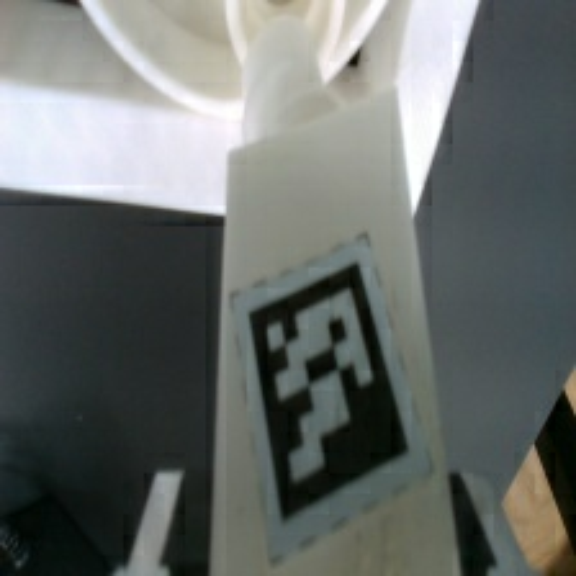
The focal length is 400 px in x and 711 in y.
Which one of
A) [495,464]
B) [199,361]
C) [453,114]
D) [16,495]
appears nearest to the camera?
[453,114]

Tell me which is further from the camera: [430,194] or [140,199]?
[430,194]

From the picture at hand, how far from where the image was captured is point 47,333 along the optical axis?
18.6cm

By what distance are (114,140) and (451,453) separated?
9.48 inches

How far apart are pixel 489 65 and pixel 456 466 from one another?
0.17 metres

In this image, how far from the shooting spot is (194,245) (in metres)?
0.18

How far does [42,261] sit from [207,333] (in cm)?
7.1

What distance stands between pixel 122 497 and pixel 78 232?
0.375ft

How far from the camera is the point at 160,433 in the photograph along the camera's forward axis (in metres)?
0.23

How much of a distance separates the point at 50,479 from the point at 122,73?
0.549 ft

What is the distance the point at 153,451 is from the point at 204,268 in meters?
0.08

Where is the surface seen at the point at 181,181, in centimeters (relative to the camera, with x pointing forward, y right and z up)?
(12.8, -3.5, 1.8)

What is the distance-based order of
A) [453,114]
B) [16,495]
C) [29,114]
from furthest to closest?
1. [16,495]
2. [453,114]
3. [29,114]

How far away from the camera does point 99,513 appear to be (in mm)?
247

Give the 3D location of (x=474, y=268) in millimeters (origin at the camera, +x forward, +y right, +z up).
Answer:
(207, 93, 4)

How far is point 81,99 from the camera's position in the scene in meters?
0.11

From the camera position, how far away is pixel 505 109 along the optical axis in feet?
0.56

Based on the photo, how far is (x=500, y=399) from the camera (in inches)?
10.11

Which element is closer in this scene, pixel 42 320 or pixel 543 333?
pixel 42 320

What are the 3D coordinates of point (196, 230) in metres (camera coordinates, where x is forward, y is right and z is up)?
(0.174, -0.041, 0.013)

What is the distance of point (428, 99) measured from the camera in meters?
0.13

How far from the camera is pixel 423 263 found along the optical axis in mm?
201
